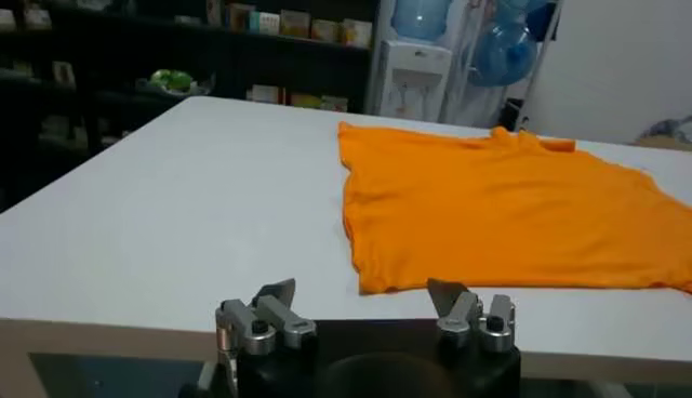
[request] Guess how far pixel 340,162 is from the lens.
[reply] 1.7 feet
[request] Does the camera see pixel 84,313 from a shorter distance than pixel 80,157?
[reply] Yes
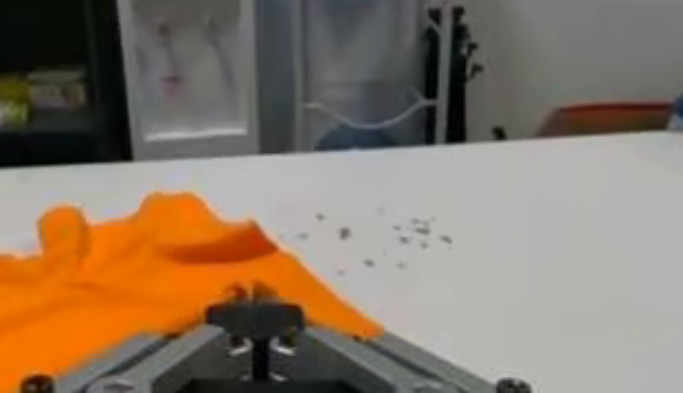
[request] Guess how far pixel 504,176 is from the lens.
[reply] 2.0 feet
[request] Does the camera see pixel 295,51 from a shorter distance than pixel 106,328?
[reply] No
